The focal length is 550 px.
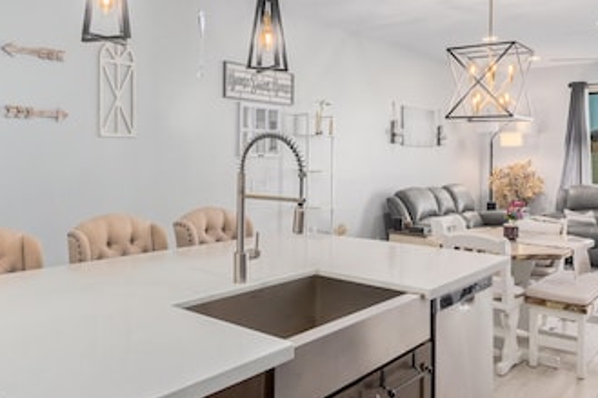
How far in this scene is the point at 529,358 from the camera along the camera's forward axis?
152 inches

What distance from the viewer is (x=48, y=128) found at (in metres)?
3.36

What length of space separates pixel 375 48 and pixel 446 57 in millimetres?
1816

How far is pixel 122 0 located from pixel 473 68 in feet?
9.71

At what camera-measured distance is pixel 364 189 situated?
648 cm

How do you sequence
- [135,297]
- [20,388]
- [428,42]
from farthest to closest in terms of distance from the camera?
[428,42] → [135,297] → [20,388]

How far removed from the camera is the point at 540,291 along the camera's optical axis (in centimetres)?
377

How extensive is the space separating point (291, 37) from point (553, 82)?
502cm

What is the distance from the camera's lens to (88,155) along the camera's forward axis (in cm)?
358

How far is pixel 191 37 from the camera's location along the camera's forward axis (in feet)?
14.0

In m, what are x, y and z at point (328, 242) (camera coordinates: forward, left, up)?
(2.95, -0.14, -0.22)

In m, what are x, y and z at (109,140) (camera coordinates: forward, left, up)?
(3.71, 1.31, 0.41)

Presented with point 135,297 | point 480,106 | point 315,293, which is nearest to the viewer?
point 135,297

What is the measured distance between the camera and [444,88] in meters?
8.31

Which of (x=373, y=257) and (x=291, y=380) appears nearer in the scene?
(x=291, y=380)

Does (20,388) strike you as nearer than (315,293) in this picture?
Yes

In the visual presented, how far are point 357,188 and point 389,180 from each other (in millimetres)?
752

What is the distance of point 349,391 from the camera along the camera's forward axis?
1693mm

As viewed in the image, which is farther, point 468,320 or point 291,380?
point 468,320

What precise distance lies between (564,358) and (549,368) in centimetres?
21

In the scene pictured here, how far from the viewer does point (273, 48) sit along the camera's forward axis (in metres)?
2.79

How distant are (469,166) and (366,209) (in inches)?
127

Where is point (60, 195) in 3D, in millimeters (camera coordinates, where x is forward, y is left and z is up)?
(3464, 1541, 27)
